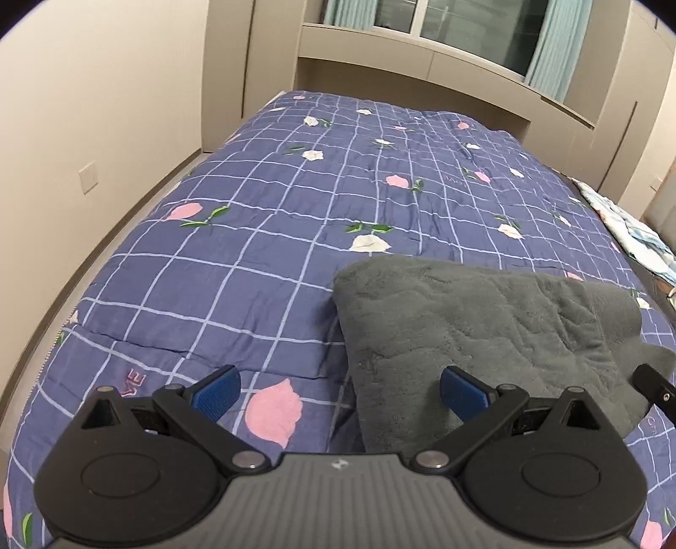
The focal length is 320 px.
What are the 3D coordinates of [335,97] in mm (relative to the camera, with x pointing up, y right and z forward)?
(727, -23, 1003)

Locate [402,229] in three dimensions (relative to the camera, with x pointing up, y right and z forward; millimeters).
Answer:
(87, 84, 418)

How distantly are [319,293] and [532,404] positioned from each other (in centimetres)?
23.9

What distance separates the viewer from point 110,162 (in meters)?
0.915

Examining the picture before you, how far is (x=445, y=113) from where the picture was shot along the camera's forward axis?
1.041 m

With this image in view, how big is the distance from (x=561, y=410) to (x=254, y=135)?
0.700m

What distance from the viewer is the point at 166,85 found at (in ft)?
3.537

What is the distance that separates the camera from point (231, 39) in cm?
120.1

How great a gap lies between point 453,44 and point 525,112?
34.96 inches

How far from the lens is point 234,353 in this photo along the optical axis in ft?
0.803

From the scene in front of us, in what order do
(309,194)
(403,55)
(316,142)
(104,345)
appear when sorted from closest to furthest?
(104,345) → (309,194) → (316,142) → (403,55)

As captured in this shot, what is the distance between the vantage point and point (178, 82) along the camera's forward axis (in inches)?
45.88

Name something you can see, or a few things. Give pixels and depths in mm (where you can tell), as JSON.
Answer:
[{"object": "beige wall", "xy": [63, 148]}, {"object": "blue floral quilt", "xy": [262, 236], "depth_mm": 350}]

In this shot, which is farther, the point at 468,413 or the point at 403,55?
the point at 403,55

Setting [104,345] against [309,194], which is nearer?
[104,345]

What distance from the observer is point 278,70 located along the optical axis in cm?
134.5

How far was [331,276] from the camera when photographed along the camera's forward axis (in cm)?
32.8

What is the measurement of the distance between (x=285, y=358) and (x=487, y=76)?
5.882 feet
